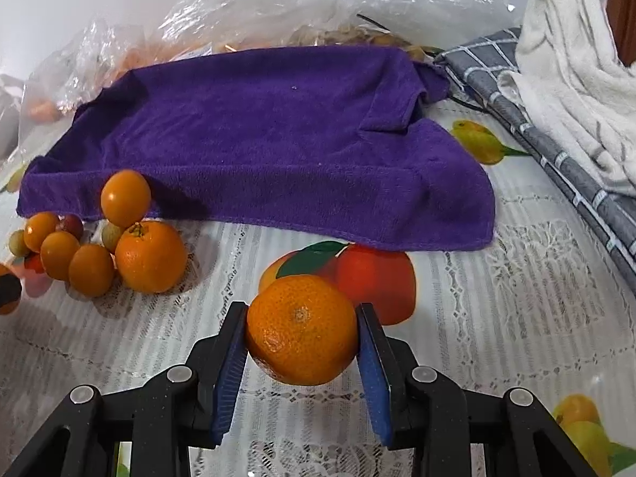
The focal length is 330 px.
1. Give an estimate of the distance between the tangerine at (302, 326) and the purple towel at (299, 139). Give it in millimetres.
Estimated: 183 millimetres.
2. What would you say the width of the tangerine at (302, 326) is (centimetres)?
I'd say 3.5 centimetres.
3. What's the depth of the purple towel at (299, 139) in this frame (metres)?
Around 0.249 metres.
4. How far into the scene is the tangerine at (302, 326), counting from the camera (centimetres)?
Close to 9.5 centimetres.
